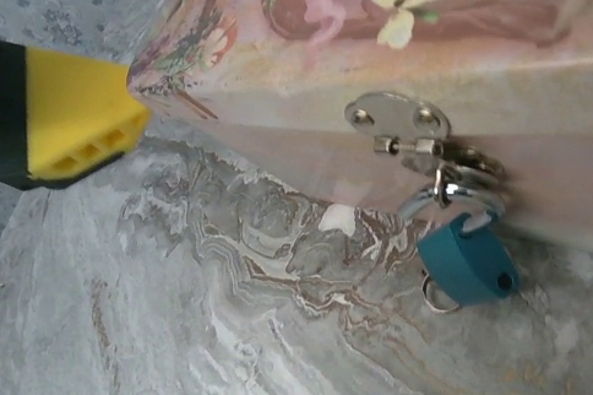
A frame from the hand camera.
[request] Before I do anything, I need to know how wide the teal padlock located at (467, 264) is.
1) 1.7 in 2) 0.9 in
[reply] 2) 0.9 in
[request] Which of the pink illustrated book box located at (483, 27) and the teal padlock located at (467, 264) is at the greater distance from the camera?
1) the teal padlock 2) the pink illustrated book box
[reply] 1) the teal padlock
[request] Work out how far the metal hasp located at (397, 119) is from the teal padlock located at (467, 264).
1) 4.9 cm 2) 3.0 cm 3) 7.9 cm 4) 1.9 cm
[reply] 1) 4.9 cm
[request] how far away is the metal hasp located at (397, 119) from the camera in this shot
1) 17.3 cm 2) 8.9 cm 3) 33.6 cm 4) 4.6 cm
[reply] 2) 8.9 cm
